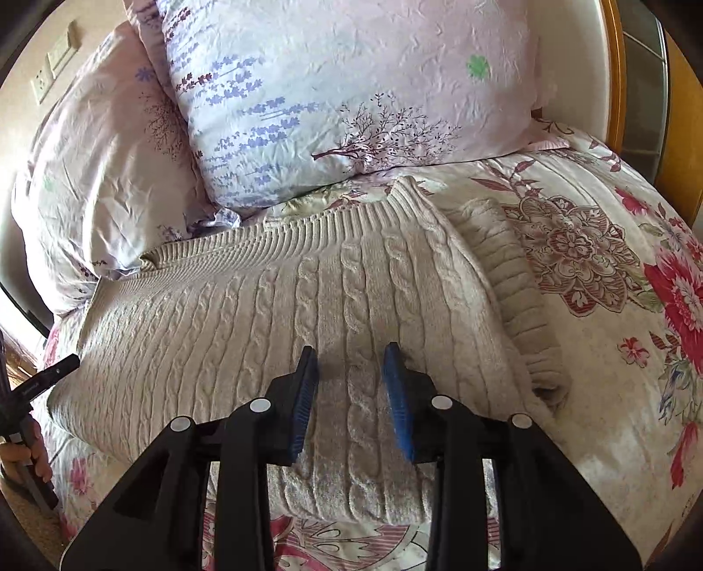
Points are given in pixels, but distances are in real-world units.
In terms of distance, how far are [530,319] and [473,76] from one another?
8.02 inches

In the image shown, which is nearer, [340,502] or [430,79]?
[340,502]

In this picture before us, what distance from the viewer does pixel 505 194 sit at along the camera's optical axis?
0.209m

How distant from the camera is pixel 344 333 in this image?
129mm

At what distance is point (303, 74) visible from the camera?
170 millimetres

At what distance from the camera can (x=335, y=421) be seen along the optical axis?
102 mm

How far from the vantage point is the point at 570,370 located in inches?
4.09

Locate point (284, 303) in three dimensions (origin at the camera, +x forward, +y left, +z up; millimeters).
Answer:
(152, 38, -11)

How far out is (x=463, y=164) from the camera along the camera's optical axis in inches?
9.95

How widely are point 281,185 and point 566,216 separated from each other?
274 millimetres

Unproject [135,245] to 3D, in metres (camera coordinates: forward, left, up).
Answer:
(0.252, 0.266, 0.049)

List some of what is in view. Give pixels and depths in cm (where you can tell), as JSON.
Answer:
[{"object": "pillows", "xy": [346, 88], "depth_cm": 18.0}, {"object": "cable-knit sweater", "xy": [281, 334]}]

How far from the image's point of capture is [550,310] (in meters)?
0.131

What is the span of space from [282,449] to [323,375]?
5.4cm

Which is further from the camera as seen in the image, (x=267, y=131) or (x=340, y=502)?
(x=267, y=131)

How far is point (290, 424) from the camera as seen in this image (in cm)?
7.3

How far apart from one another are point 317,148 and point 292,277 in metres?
0.140

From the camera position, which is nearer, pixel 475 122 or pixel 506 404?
pixel 506 404
